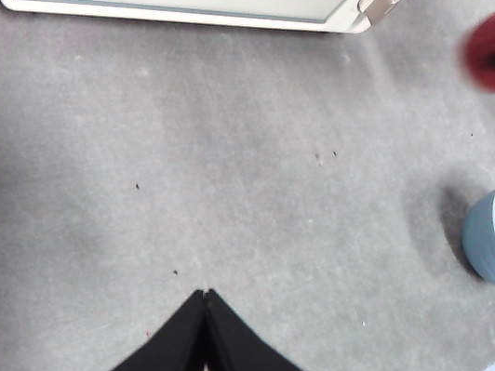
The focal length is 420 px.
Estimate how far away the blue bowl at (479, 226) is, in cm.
45.0
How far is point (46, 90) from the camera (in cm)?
32.2
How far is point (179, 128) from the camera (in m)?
0.36
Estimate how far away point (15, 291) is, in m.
0.27
